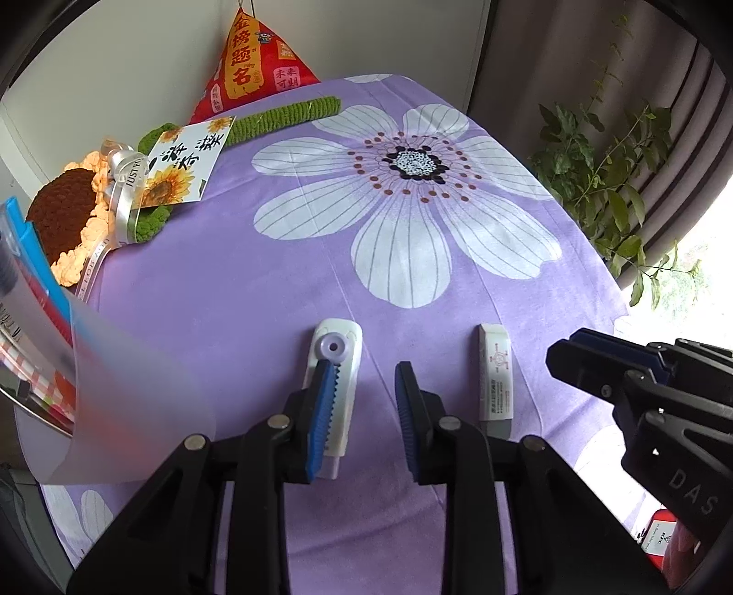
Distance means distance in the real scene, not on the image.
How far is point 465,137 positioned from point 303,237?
0.622 feet

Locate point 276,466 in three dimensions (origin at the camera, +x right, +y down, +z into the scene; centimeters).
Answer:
(-2.4, 4.5, 6.2)

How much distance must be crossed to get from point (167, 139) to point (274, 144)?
0.115 metres

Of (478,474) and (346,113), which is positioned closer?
(478,474)

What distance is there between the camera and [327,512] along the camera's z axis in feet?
0.356

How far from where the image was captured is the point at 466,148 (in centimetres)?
22.5

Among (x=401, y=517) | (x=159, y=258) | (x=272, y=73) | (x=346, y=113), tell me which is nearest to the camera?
(x=401, y=517)

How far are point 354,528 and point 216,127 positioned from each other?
0.317m

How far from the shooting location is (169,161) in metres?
0.179

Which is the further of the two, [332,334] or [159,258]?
[159,258]

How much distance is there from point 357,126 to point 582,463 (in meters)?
0.329

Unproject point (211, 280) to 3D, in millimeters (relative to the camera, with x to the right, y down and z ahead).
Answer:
(-102, -12, 163)

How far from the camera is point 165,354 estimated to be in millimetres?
141

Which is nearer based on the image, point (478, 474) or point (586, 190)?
point (478, 474)

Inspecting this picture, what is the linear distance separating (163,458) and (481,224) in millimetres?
258

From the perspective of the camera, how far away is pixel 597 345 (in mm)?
98

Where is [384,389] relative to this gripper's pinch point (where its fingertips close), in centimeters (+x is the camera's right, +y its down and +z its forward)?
(0.9, 1.1, 0.7)

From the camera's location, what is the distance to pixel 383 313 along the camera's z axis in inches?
6.13

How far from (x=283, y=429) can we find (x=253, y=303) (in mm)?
99

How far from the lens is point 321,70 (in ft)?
1.383

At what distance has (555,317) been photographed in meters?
0.154

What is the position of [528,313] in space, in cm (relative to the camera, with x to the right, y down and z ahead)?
(10.1, 0.9, 15.6)

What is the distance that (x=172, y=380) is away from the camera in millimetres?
134

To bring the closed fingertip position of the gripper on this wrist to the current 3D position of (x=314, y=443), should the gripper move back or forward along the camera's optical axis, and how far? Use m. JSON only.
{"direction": "back", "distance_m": 0.056}

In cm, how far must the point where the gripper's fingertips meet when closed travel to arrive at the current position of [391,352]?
2.1

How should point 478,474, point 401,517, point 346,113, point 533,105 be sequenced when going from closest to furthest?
point 478,474 < point 401,517 < point 346,113 < point 533,105

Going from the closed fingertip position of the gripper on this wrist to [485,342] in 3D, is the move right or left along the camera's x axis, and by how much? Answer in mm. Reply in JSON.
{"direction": "right", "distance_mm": 63}
